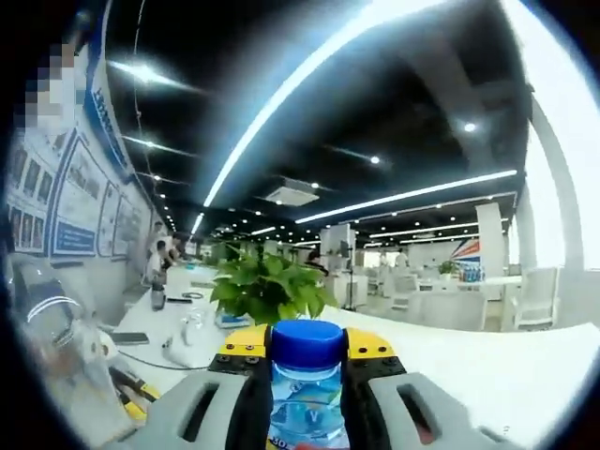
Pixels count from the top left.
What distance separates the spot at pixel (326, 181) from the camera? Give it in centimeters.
~373.8cm
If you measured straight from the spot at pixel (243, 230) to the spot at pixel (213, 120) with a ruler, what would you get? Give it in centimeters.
~318.2cm
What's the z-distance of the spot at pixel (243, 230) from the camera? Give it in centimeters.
~502.8cm
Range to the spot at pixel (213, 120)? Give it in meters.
~2.272m
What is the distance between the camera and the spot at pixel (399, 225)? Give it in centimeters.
~509.5cm
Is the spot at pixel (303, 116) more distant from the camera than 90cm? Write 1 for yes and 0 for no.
1
